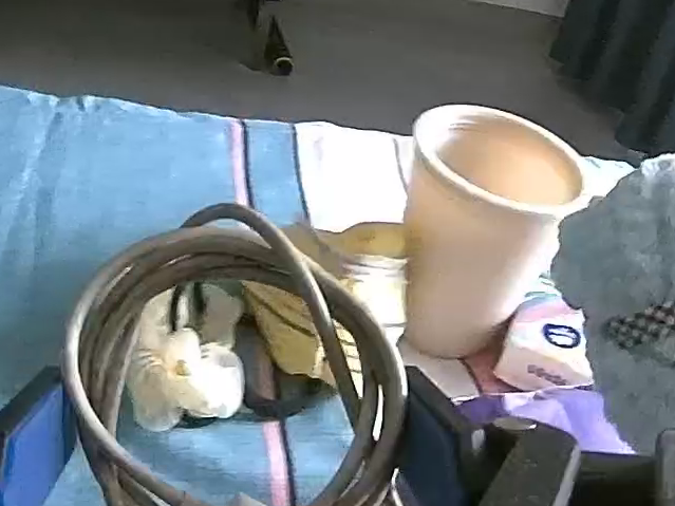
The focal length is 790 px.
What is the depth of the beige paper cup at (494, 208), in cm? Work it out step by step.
Physical size ≈ 11.4 cm
Edges: (480, 348), (504, 112)
Size in pixels = √((504 − 480)² + (348 − 112)²) = 237 px
Depth = focal length × physical size / size in pixels = 790 × 11.4 / 237 = 38.0 cm
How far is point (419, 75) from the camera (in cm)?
146.4
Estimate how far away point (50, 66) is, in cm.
130.5
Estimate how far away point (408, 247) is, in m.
0.350
